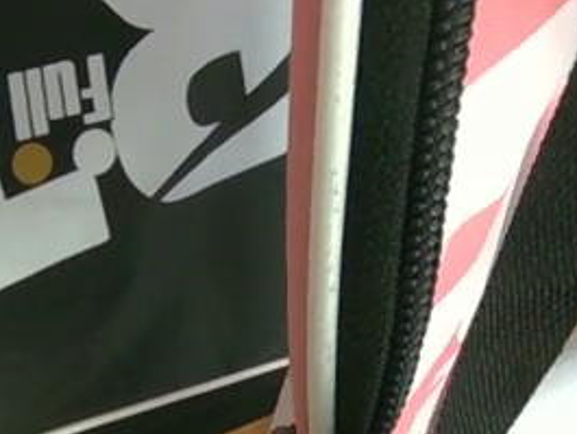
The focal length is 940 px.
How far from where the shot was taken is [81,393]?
0.307 m

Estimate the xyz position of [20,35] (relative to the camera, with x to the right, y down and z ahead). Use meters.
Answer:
(-0.070, -0.047, 0.260)

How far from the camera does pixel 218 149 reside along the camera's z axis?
1.038 feet

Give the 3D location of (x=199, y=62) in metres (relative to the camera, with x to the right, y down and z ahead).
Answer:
(-0.027, -0.047, 0.301)

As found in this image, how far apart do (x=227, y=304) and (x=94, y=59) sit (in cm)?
10.3

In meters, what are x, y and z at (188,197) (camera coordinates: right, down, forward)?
(-0.032, -0.006, 0.313)

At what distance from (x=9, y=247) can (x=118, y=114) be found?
5.0cm

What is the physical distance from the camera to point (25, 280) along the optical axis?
0.281 metres

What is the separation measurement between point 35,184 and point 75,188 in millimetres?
12

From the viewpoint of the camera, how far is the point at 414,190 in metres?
0.095

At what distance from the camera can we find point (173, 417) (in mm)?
339

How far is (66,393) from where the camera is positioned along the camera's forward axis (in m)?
0.302

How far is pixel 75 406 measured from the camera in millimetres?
306

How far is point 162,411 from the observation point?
1.090 feet

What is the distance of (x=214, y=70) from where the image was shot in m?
0.306

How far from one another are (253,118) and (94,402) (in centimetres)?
10.8
